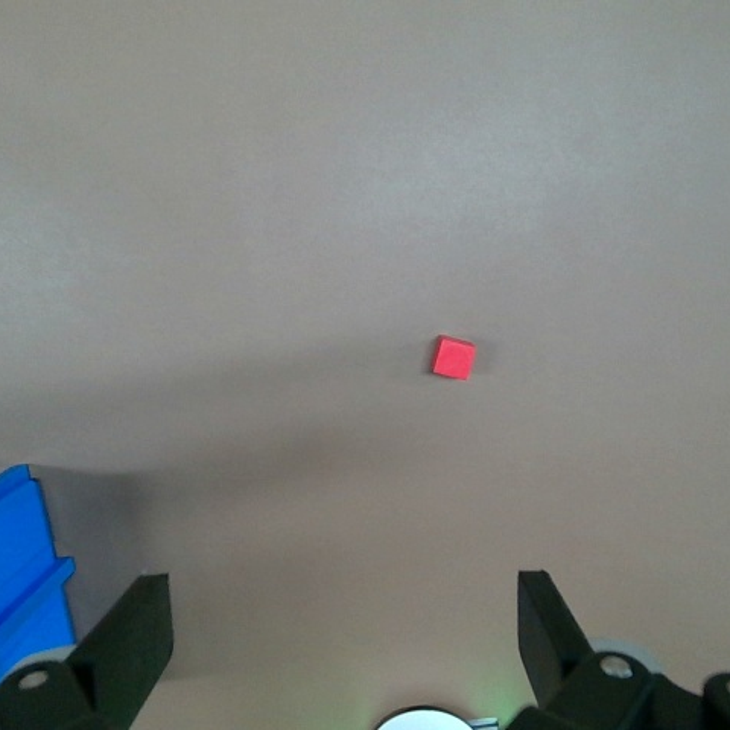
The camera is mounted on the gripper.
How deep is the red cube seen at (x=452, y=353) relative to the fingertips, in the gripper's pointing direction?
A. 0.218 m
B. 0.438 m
B. 0.438 m
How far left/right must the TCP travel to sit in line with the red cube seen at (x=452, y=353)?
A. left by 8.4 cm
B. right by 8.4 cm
B. right by 8.4 cm
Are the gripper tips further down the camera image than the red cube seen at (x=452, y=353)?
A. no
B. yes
B. yes
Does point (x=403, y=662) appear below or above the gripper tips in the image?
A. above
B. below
B. below
